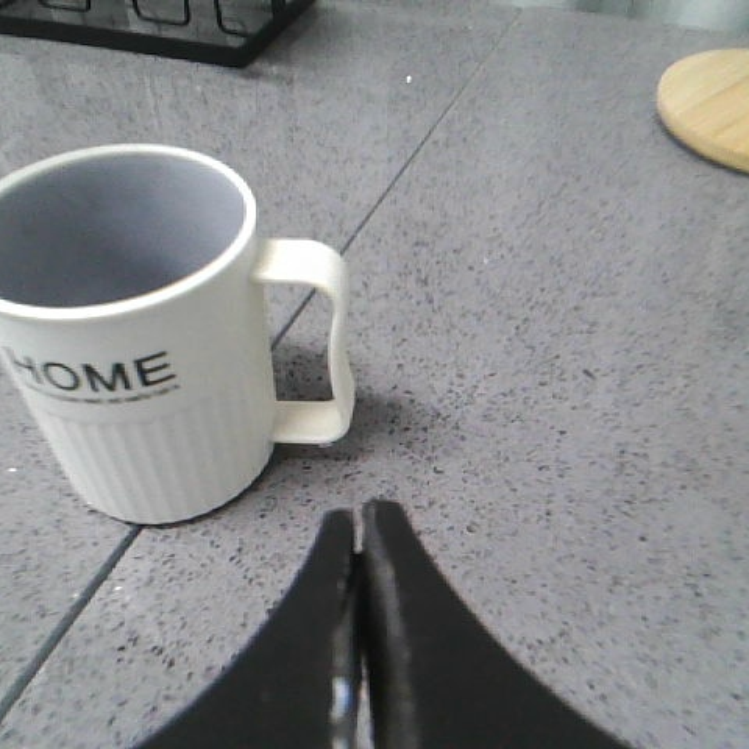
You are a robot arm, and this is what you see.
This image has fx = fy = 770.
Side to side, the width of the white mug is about 87 mm.
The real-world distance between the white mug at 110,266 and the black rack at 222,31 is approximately 330 mm.
